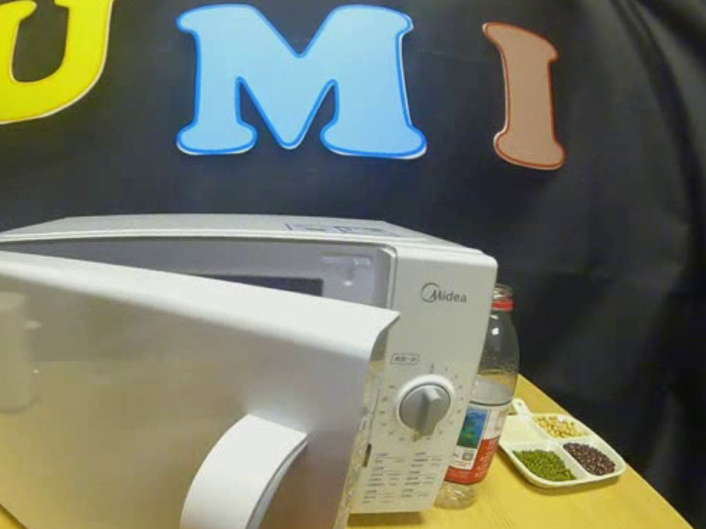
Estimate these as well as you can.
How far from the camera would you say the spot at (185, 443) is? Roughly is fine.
About 138 millimetres from the camera.
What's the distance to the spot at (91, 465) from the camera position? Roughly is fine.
163 millimetres or so.
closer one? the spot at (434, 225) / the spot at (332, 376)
The spot at (332, 376) is closer.
